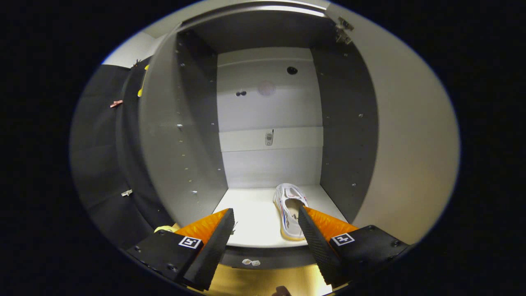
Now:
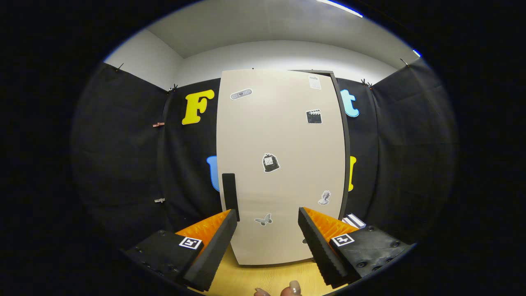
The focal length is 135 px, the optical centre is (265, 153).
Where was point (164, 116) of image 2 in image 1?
[122, 93]
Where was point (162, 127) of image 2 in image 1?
[119, 106]
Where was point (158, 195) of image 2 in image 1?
[124, 187]
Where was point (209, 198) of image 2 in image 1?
hidden
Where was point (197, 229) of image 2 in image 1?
on the gripper
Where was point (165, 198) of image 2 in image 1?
[132, 190]
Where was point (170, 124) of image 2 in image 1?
[127, 101]
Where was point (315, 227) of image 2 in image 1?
on the gripper
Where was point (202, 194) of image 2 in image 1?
hidden
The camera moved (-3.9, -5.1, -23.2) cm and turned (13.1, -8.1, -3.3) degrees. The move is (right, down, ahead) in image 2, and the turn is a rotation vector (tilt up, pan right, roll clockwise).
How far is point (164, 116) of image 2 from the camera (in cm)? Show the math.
Match in image 1: (122, 93)
Lens distortion: too large to triangulate
Depth ~ 82.2 cm
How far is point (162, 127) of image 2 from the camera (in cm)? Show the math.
Match in image 1: (119, 106)
Lens distortion: too large to triangulate
Depth ~ 80.9 cm
